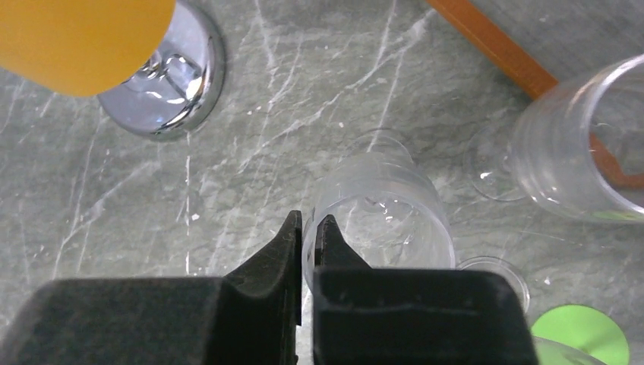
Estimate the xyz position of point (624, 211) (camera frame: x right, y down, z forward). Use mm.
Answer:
(107, 11, 117)

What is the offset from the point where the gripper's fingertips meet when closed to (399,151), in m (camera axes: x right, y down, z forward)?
(0.071, -0.045, 0.150)

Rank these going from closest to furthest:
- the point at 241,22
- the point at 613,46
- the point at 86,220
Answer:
the point at 613,46
the point at 241,22
the point at 86,220

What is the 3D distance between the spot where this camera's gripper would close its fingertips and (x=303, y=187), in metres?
0.169

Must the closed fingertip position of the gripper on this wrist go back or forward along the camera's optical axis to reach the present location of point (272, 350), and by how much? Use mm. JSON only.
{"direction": "back", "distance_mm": 90}

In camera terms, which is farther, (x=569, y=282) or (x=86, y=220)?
(x=86, y=220)

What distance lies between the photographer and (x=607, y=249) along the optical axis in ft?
0.871

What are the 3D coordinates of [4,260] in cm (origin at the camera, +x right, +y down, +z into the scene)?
(-38.9, 9.5, 39.2)

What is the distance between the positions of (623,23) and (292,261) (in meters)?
0.333

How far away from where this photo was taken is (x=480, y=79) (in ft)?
0.931

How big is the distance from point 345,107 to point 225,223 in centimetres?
16.6

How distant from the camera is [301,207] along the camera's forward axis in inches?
12.50

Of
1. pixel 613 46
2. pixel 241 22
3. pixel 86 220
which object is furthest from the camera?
pixel 86 220

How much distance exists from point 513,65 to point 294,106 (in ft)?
0.625

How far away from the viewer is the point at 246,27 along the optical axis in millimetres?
327

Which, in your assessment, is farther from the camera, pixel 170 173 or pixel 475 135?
pixel 170 173

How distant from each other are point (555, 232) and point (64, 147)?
508mm

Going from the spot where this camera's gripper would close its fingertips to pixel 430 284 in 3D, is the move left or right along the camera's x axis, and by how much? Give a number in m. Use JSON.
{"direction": "right", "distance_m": 0.016}

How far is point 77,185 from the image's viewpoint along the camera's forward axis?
0.370 m

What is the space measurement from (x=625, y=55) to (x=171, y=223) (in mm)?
436

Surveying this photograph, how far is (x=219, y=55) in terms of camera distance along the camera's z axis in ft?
1.066

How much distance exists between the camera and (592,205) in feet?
0.407

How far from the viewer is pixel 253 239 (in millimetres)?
328

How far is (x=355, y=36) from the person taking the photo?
1.001ft

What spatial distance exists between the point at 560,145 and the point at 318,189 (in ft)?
0.699

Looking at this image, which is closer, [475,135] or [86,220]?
[475,135]

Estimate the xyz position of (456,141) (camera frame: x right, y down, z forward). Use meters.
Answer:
(0.112, -0.035, 0.288)
